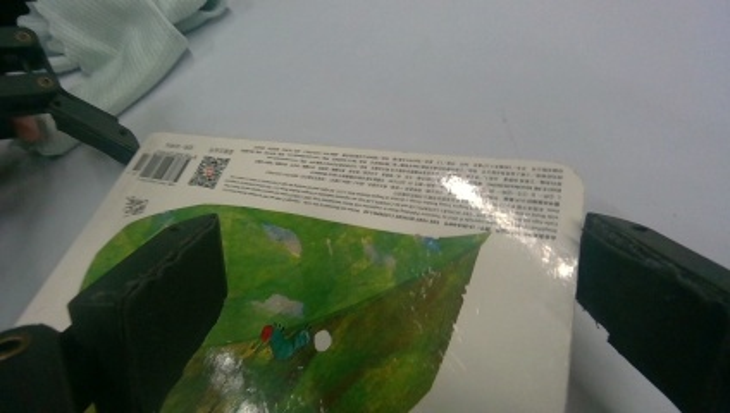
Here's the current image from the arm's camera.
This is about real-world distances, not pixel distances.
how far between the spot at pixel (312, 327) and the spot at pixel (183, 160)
It's about 4.2 inches.
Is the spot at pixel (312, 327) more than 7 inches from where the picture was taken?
no
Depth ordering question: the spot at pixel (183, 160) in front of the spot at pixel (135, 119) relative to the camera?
yes
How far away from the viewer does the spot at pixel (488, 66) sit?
6.7 inches from the camera.
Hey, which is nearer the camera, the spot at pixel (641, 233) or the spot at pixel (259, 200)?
The spot at pixel (641, 233).
